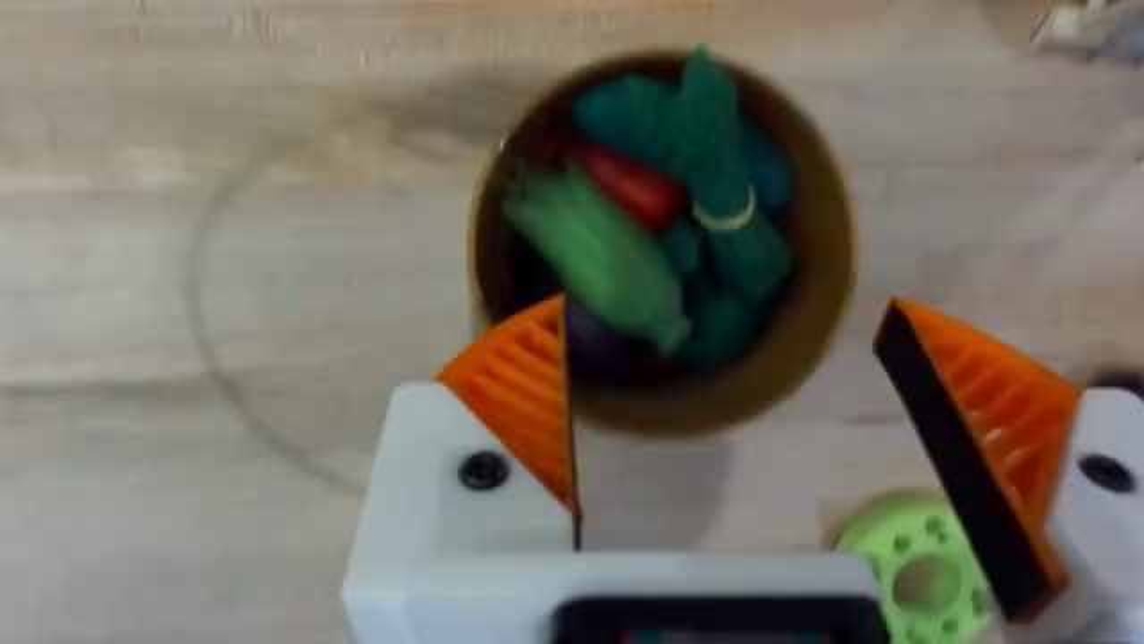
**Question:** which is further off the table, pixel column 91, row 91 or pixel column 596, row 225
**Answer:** pixel column 596, row 225

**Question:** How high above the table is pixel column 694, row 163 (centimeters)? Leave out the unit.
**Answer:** 8.5

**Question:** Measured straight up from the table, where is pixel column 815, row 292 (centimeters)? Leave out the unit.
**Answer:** 8.4

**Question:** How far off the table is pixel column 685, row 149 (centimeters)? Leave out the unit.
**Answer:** 8.7

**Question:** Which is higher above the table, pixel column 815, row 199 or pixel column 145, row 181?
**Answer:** pixel column 815, row 199

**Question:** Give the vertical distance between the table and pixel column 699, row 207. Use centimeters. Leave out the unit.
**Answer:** 7.5

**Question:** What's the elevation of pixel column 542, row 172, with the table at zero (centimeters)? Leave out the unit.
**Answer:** 7.2

